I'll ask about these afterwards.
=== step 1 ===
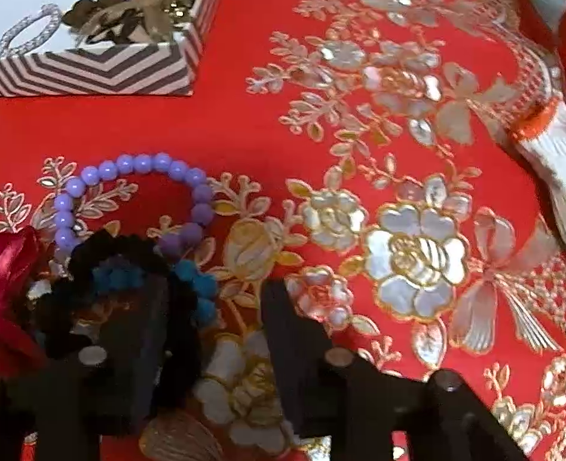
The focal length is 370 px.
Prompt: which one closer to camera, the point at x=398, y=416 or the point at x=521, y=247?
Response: The point at x=398, y=416.

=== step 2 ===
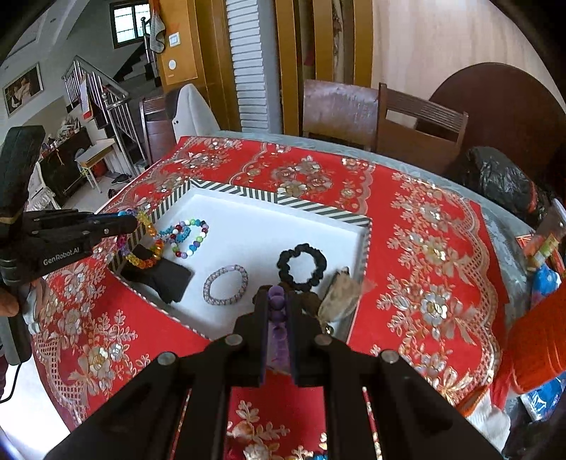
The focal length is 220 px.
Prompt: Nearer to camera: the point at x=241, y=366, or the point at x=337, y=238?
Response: The point at x=241, y=366.

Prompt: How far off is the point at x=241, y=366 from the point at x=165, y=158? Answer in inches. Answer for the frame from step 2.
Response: 26.3 inches.

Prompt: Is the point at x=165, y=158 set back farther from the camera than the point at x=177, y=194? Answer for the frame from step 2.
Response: Yes.

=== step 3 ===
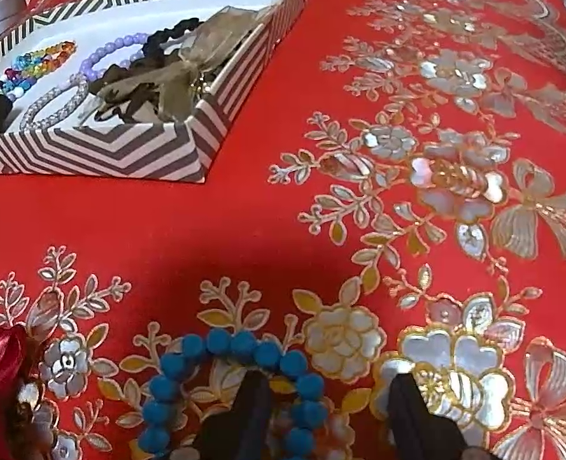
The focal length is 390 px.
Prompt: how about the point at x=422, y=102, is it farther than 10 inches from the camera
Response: No.

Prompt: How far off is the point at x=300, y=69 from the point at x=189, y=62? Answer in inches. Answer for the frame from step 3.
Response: 3.1 inches.

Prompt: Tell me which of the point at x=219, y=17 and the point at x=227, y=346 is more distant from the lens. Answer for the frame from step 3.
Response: The point at x=219, y=17.

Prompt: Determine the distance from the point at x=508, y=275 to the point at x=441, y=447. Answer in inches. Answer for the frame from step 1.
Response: 4.6 inches.

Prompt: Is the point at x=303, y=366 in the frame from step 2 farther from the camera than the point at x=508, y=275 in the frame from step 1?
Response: No.

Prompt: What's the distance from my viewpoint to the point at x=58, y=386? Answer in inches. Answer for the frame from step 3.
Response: 5.2 inches.

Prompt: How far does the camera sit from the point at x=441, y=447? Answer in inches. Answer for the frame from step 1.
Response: 2.4 inches.

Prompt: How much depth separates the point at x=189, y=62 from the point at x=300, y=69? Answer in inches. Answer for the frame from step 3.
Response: 1.8 inches.

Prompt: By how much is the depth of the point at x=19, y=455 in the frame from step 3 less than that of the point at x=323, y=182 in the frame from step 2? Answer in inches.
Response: 11.8 inches.

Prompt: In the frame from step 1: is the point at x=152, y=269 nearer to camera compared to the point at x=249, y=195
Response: Yes.

